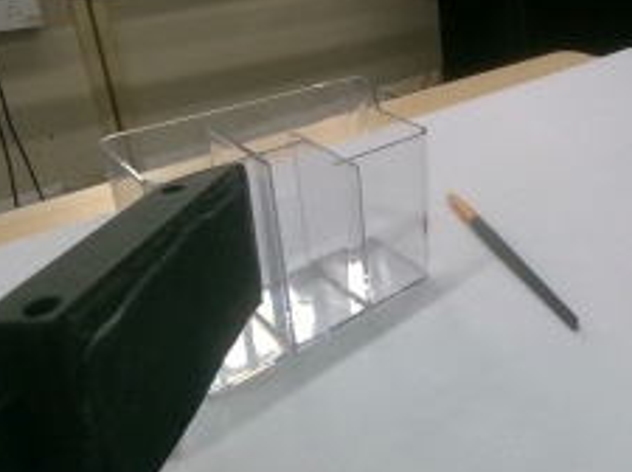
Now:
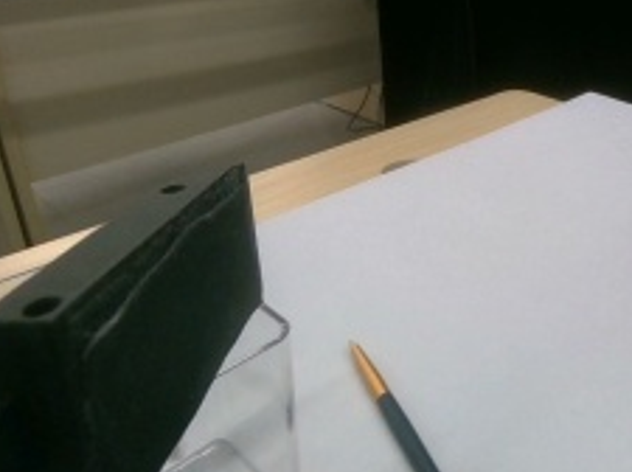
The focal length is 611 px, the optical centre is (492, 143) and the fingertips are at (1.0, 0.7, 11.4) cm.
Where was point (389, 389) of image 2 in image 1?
[478, 214]
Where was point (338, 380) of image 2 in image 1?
[443, 215]
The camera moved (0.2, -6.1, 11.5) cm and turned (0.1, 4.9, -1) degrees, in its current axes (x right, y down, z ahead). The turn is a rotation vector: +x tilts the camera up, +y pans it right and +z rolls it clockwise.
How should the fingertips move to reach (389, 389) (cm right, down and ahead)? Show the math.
Match in image 1: (478, 214)
Lens distortion: small
Corrected for the turn = (478, 214) rotated by (-0.1, -4.9, 1) degrees = (424, 215)
Shift in y = 215 − 389 = -174 px
Pixels from centre = 215 − 143 = 72 px
Depth = (focal length × move down − pixels from centre × move ahead) / shift = (611 × (-6.1) − 72 × 11.5) / (-174) = (-3727.1 − 828) / (-174) = -4555.1 / (-174) = 26.2 cm
Right of the camera = (x − centre x) × depth / focal length = (389 − 492) × 26.2 / 611 = -4.4 cm
Down from the camera = (y − centre y) × depth / focal length = (389 − 143) × 26.2 / 611 = 10.5 cm
From the fingertips = (right, down, depth) − fingertips = (-4.4, 10.5, 26.2) − (1.0, 0.7, 11.4) = (-5.4, 9.8, 14.8) cm
Between the fingers? no
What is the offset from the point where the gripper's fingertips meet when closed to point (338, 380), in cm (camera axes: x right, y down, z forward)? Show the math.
Match in image 1: (443, 215)
Lens distortion: small
Corrected for the turn = (443, 215) rotated by (-0.1, -4.9, 1) degrees = (389, 216)
Shift in y = 216 − 380 = -164 px
Pixels from centre = 216 − 143 = 73 px
Depth = (focal length × move down − pixels from centre × move ahead) / shift = (611 × (-6.1) − 73 × 11.5) / (-164) = (-3727.1 − 839.5) / (-164) = -4566.6 / (-164) = 27.8 cm
Right of the camera = (x − centre x) × depth / focal length = (338 − 492) × 27.8 / 611 = -7.0 cm
Down from the camera = (y − centre y) × depth / focal length = (380 − 143) × 27.8 / 611 = 10.8 cm
From the fingertips = (right, down, depth) − fingertips = (-7.0, 10.8, 27.8) − (1.0, 0.7, 11.4) = (-8.0, 10.1, 16.4) cm
Between the fingers? no
